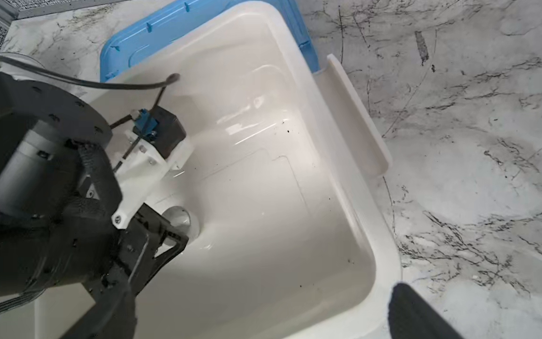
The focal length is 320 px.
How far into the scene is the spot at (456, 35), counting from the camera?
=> 366 millimeters
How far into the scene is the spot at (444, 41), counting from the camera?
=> 369 millimeters
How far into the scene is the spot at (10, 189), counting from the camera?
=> 167 millimeters
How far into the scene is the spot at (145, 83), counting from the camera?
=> 282 millimeters
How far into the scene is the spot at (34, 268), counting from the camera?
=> 210 millimeters
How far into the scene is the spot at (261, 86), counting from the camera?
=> 339 millimeters
